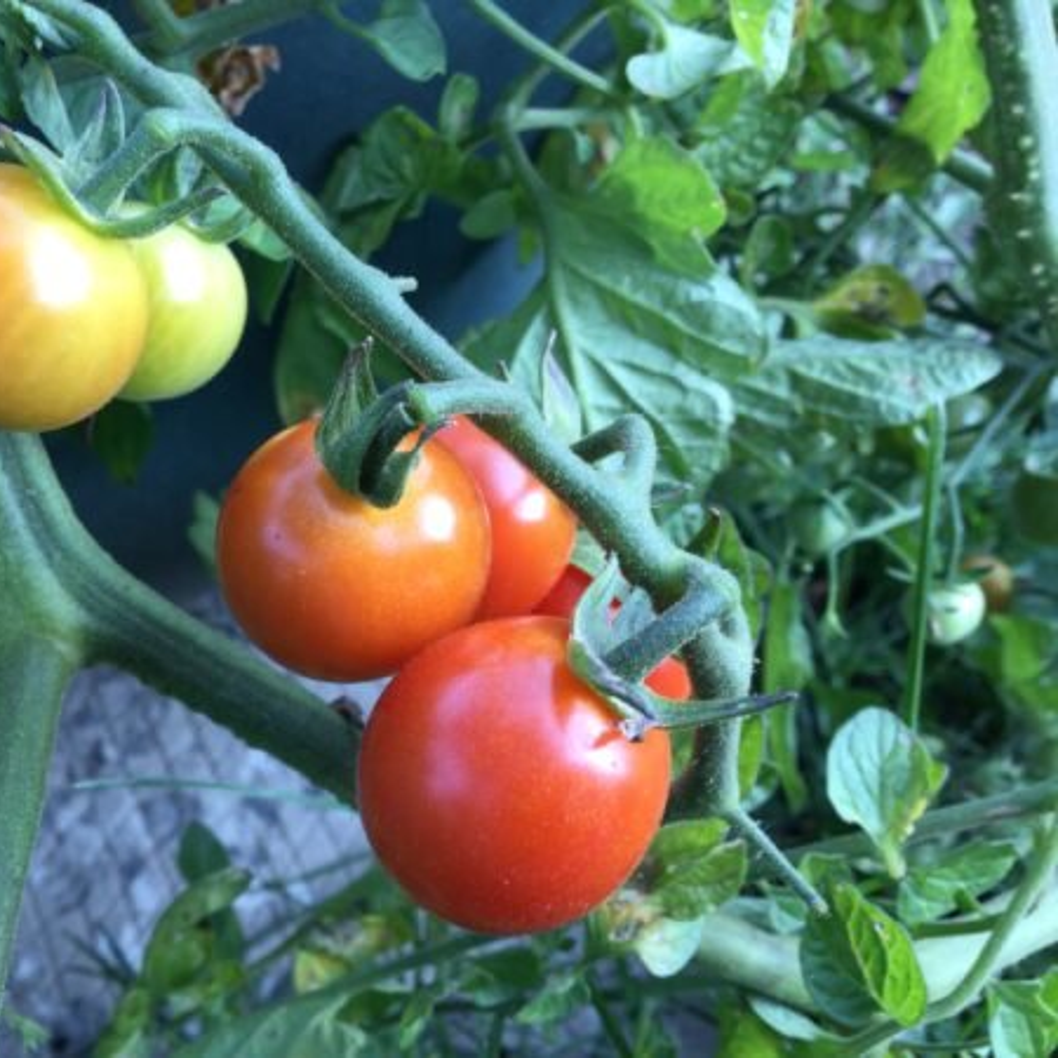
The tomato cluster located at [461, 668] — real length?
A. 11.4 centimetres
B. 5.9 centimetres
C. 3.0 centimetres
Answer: B. 5.9 centimetres
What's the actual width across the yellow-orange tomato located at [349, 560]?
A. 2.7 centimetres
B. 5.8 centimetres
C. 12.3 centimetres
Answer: A. 2.7 centimetres
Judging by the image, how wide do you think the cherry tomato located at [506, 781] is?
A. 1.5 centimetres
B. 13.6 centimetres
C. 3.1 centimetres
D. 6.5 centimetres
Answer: C. 3.1 centimetres
